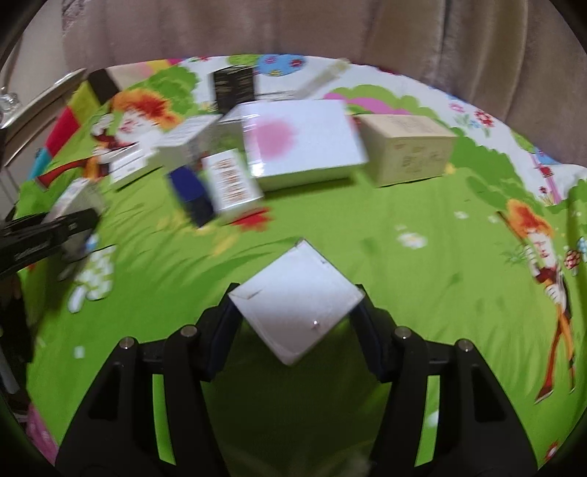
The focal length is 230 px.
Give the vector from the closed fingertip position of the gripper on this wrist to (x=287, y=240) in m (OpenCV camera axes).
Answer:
(-0.007, -0.028, 0.021)

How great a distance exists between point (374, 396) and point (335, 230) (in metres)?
0.11

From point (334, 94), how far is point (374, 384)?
376 mm

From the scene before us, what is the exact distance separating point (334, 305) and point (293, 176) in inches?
4.00

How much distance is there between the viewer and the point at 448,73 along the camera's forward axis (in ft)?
0.88

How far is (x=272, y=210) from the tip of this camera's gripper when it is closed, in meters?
0.07

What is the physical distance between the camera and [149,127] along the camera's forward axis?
269 mm

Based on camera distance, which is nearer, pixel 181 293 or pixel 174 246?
pixel 181 293

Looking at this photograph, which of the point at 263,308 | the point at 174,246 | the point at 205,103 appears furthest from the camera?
the point at 205,103

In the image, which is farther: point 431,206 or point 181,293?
point 431,206

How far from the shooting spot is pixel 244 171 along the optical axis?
0.564 feet

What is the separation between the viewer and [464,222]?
6.45 inches

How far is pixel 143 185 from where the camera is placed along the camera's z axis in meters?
0.19

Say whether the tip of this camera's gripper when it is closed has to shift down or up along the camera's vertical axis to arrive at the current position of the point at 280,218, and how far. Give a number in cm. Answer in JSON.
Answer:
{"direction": "up", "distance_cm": 4.4}

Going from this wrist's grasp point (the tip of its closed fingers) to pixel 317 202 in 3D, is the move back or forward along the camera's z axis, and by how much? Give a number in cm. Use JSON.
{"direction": "forward", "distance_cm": 4.5}

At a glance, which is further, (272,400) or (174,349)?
(272,400)

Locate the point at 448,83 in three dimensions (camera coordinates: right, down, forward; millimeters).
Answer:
(282, -269, 282)

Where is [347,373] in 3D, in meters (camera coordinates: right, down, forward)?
(0.026, 0.073, 0.095)

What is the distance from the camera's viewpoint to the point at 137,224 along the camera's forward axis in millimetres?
157

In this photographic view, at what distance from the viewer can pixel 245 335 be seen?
0.11 m

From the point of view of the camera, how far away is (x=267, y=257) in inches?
5.54

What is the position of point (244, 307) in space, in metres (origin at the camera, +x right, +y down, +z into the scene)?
(-0.021, 0.032, 0.086)

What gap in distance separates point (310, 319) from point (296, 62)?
430 mm

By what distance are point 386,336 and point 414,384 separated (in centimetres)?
2.6

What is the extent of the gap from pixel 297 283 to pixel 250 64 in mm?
448

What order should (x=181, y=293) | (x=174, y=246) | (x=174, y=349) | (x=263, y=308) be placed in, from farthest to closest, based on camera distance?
(x=174, y=246)
(x=181, y=293)
(x=263, y=308)
(x=174, y=349)

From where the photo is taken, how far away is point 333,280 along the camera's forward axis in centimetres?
9.3
